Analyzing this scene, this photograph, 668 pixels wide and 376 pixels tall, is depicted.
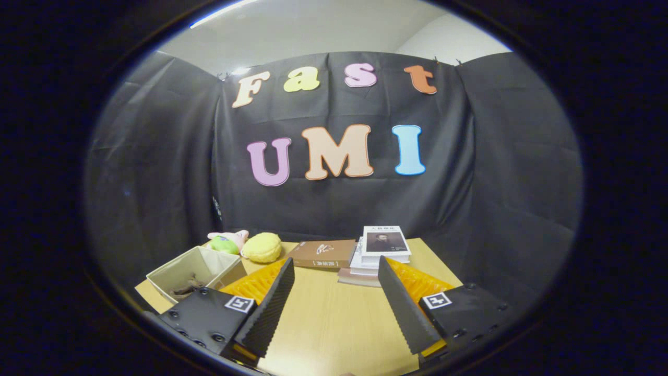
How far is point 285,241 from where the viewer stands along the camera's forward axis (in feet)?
3.414

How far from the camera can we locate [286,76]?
2.772 feet

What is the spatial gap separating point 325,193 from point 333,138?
35.2 cm

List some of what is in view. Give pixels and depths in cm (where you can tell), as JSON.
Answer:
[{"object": "wooden table", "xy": [334, 324]}, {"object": "black cloth wall", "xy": [339, 209], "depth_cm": 95.8}]

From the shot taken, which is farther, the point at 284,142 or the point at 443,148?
the point at 284,142

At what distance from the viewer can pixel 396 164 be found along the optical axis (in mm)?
869

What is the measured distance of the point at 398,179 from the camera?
34.71 inches

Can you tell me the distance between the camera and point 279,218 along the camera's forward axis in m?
1.017

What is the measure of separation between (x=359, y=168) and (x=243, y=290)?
0.871 meters

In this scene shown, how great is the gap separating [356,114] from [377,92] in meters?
0.218

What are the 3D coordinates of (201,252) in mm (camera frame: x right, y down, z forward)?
(-445, 216, 393)

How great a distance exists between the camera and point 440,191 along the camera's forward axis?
2.712 feet

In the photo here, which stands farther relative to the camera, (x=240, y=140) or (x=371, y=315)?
(x=240, y=140)

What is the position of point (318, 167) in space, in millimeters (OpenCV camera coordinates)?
(-110, -169, 930)

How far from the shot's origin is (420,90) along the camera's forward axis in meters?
0.768

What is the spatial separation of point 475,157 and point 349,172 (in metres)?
0.783

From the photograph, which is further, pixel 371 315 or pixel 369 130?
pixel 369 130

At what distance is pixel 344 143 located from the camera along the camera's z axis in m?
0.888
